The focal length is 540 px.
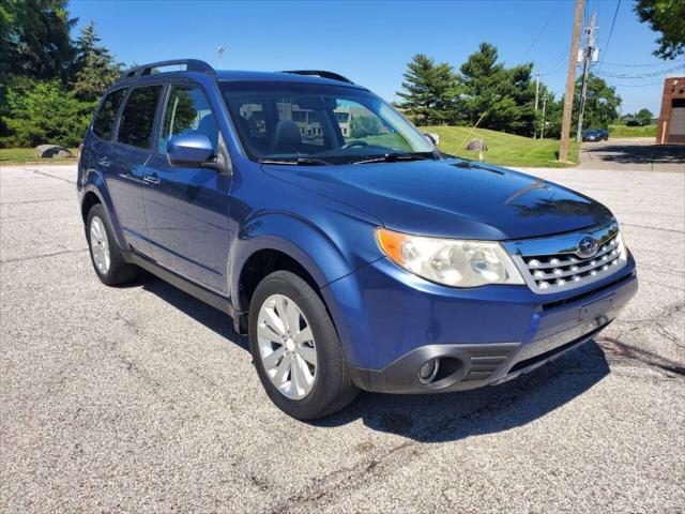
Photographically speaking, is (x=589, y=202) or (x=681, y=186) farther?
(x=681, y=186)

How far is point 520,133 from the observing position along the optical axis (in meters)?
66.2

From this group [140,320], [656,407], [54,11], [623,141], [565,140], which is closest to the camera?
[656,407]

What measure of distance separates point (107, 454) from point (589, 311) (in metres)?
2.37

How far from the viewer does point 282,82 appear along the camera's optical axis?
3.73 m

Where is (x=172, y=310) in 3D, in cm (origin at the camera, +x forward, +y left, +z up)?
(447, 142, -44)

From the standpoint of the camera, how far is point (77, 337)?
12.9 ft

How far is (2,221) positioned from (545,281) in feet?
29.2

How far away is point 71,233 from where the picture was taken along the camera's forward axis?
25.0 feet

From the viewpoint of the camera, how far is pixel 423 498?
2232 millimetres

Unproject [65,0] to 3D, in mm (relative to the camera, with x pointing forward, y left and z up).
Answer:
(45906, 23724, 21980)

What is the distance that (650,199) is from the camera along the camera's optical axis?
10977 mm

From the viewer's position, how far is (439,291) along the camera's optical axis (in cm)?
218

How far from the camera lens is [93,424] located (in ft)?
9.14

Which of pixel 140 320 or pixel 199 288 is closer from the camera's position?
pixel 199 288

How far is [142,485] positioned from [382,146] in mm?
2448

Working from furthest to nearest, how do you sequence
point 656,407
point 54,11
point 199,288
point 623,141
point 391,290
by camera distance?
point 623,141 → point 54,11 → point 199,288 → point 656,407 → point 391,290

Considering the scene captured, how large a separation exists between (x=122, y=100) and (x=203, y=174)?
2.00m

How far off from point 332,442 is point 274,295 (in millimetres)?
786

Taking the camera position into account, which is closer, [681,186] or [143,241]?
[143,241]

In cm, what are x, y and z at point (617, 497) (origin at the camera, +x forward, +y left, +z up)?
(224, -115, -100)

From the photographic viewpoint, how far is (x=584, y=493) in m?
2.26

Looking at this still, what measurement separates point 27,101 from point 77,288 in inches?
1236
